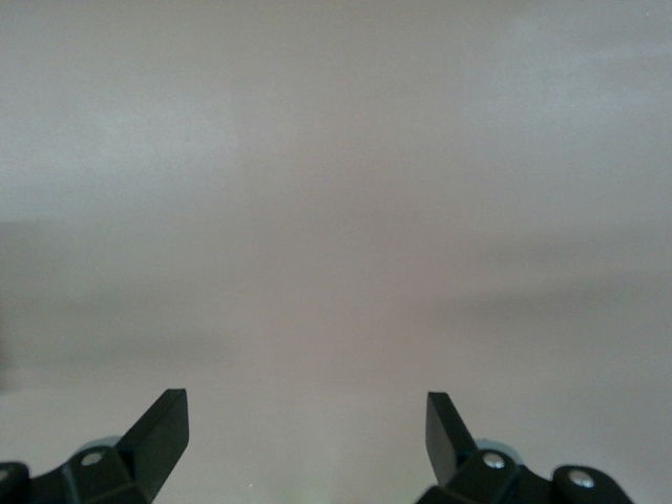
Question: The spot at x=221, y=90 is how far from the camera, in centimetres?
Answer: The depth is 51.2 cm.

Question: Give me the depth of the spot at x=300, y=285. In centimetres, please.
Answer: Roughly 55.7 cm from the viewpoint.

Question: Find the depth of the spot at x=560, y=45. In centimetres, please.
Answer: About 48.8 cm.

